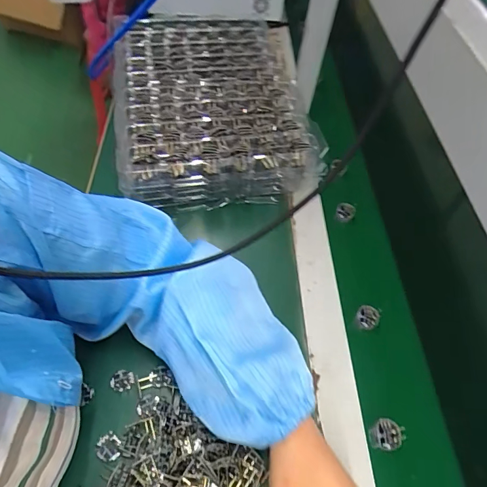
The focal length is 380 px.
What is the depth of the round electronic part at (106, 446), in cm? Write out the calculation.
Edge pixels: (109, 431), (109, 463)
Actual size ≈ 3.1 cm
Size in the image = 463 − 431 = 32 px
Distance = focal length × actual size ÷ size in the image = 380 × 3.1 ÷ 32 = 36.8 cm
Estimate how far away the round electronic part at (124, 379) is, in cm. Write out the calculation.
Edge pixels: (109, 381), (135, 381)
Actual size ≈ 2.8 cm
Size in the image = 135 − 109 = 26 px
Distance = focal length × actual size ÷ size in the image = 380 × 2.8 ÷ 26 = 40.9 cm
